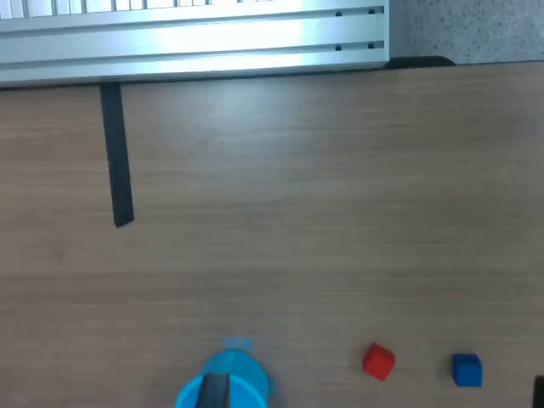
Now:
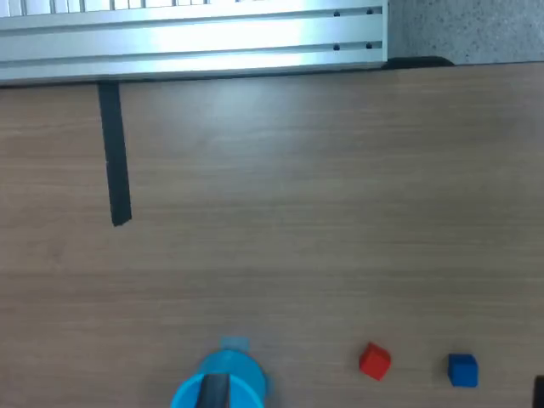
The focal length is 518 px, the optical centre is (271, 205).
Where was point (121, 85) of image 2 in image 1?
[122, 86]
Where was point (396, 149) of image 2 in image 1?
[398, 148]
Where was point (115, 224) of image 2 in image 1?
[117, 225]
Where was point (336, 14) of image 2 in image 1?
[337, 13]
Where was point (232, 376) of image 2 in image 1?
[233, 376]
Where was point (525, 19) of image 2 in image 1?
[526, 18]
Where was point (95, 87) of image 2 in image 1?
[97, 88]
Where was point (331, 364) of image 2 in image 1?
[334, 364]
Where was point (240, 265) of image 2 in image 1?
[243, 266]
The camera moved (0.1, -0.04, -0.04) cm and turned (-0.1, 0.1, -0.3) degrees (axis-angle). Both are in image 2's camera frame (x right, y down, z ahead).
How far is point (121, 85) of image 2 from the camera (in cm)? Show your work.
In image 1: (122, 86)
Lens distortion: small
With the camera's turn undone = (122, 86) rotated by (0.1, -0.1, 0.3) degrees = (122, 84)
Shift in x = 122 - 121 = 1 px, too small to triangulate
Depth: about 56.6 cm
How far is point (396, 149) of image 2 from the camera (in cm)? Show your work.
In image 1: (398, 148)
Lens distortion: small
With the camera's turn undone = (398, 148) rotated by (0.1, -0.1, 0.3) degrees = (397, 148)
Shift in x = 397 - 396 = 1 px, too small to triangulate
Depth: about 54.7 cm
